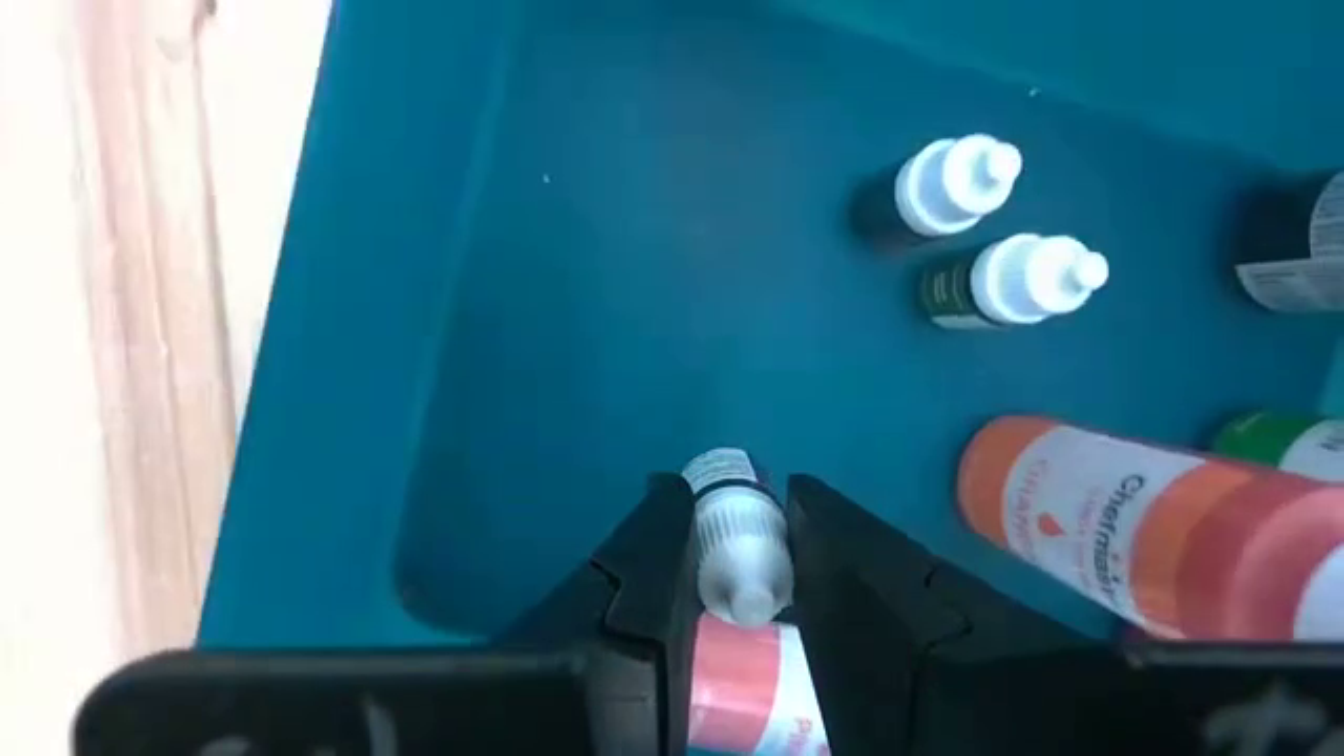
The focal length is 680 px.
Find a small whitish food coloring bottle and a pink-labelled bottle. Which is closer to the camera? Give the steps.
Small whitish food coloring bottle: at (1034, 276), depth: about 13.2 cm
Pink-labelled bottle: at (1191, 536), depth: about 11.1 cm
Comparison: 11.1 < 13.2
Closer: pink-labelled bottle
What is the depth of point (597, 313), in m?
0.161
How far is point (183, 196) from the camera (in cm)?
14.8
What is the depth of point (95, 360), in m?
0.149
